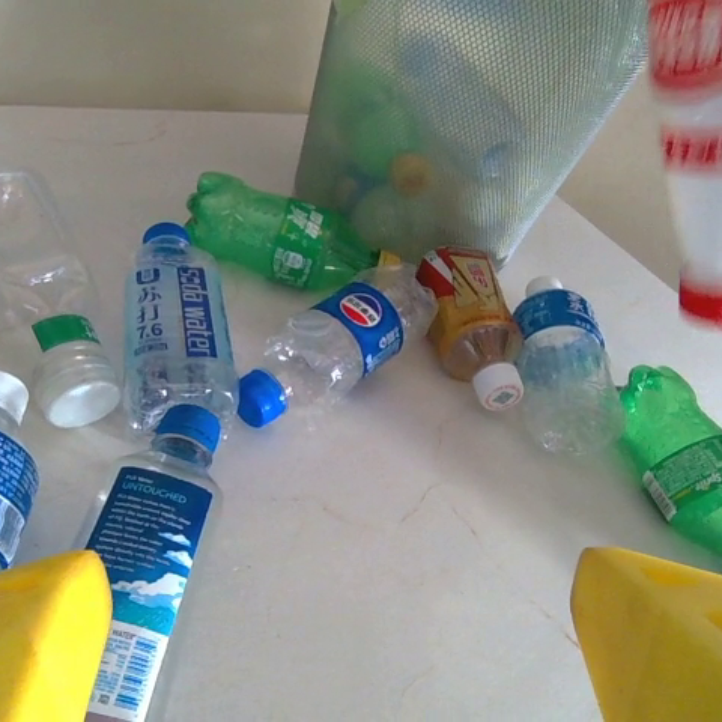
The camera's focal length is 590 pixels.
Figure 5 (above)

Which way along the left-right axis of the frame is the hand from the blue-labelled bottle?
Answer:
Right
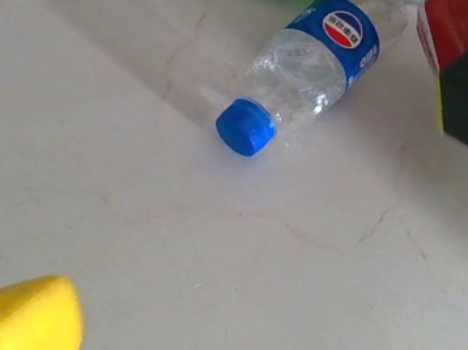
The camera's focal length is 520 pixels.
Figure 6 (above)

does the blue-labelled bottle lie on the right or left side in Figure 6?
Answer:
Right
